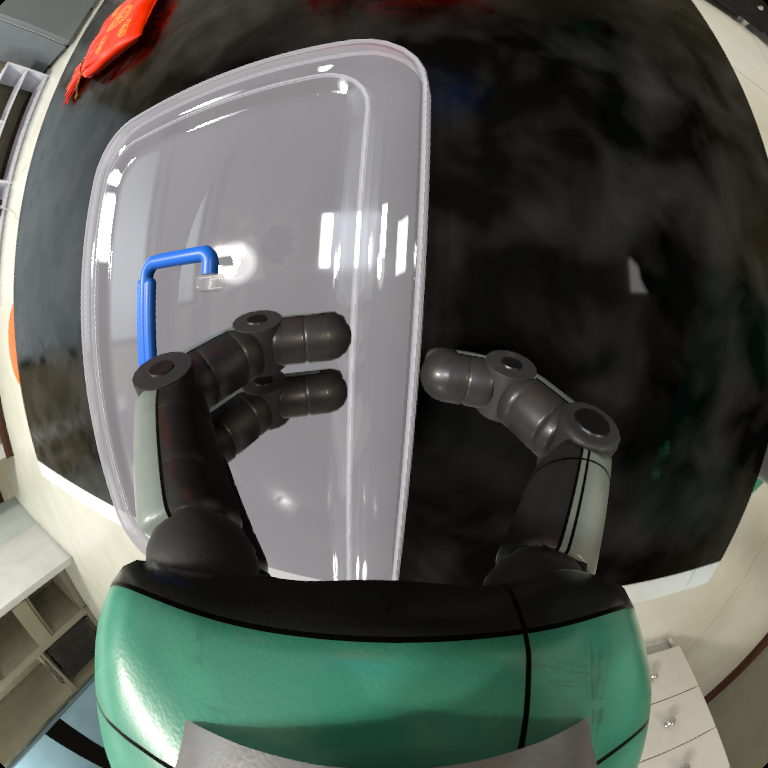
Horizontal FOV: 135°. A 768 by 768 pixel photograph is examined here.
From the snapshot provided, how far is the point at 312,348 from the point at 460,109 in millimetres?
122

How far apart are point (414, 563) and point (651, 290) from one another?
17.6cm

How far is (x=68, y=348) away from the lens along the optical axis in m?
0.178

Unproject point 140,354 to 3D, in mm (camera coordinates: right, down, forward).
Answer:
(-130, -16, 140)

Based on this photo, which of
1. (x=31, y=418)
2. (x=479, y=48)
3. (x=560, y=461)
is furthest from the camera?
(x=31, y=418)

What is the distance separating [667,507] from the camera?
0.397 feet

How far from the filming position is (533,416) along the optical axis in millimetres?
88

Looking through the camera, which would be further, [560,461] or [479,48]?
[479,48]

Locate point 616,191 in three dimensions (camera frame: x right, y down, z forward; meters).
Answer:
(0.101, -0.084, 0.098)

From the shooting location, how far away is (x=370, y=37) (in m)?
0.098

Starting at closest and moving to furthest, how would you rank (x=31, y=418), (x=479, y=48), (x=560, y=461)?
(x=560, y=461)
(x=479, y=48)
(x=31, y=418)

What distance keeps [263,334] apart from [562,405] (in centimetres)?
8.9

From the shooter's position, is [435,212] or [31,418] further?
[31,418]

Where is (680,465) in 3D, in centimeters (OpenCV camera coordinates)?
(15.5, 4.3, 11.6)

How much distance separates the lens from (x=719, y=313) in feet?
0.317

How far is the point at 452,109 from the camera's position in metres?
0.104

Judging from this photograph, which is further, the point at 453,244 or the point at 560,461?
the point at 453,244

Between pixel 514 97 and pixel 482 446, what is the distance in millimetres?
160

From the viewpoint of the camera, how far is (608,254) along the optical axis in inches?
4.18

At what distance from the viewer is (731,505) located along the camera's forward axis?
0.111 metres

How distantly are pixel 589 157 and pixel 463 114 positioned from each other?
0.192 feet

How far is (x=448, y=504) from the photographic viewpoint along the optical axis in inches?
5.60

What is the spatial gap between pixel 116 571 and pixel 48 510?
0.822 meters
